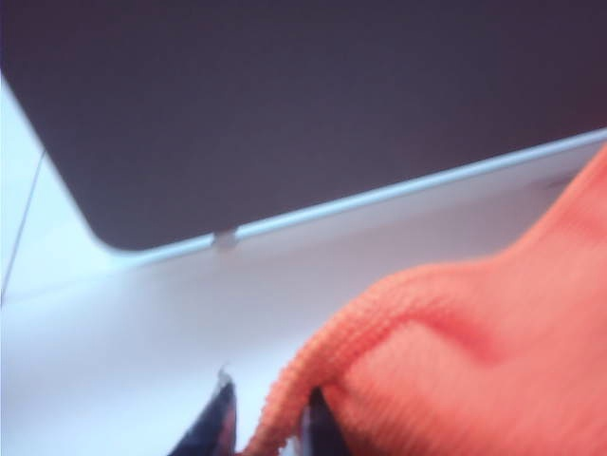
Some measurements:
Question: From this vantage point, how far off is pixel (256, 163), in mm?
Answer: 351 mm

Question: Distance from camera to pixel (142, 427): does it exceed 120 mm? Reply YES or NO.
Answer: YES

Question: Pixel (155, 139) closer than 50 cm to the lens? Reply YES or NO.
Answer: YES

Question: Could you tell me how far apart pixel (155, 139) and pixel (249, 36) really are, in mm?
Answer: 99 mm

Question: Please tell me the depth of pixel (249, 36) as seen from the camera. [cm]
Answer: 28.5 cm

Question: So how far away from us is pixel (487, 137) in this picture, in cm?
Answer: 40.7 cm

